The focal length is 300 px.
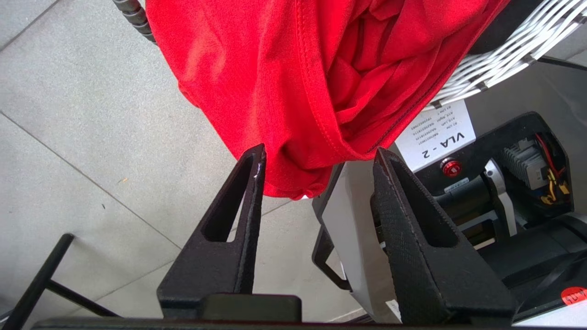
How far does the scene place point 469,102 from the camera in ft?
1.279

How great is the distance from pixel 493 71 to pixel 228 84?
0.254 metres

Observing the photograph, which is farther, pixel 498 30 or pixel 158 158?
pixel 158 158

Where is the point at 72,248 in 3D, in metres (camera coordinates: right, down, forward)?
(-0.614, 0.226, 0.833)

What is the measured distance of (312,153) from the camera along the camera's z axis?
0.183 metres

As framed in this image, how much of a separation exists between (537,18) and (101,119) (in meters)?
0.720

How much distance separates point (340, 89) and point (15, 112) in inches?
28.37

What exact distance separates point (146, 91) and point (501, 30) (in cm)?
58.7

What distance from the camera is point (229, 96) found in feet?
0.613

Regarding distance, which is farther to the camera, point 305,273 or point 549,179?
point 305,273

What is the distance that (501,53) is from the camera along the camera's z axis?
283 millimetres

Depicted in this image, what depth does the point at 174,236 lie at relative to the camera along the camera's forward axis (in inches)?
33.17

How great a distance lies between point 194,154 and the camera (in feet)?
2.277

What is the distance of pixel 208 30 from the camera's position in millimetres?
179

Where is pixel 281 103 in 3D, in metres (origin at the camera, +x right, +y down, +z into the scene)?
(-0.005, -0.035, 0.161)

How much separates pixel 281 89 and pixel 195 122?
53.0cm

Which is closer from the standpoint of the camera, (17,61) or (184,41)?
(184,41)

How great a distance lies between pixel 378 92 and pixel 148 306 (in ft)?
3.701

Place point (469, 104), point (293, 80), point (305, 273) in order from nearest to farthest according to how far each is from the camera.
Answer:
point (293, 80) → point (469, 104) → point (305, 273)

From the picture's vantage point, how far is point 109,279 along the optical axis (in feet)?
3.029

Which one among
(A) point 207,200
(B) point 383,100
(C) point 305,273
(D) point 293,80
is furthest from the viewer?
(C) point 305,273

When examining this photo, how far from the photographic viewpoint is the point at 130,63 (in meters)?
0.567

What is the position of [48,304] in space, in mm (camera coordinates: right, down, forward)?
(-781, 441, 959)
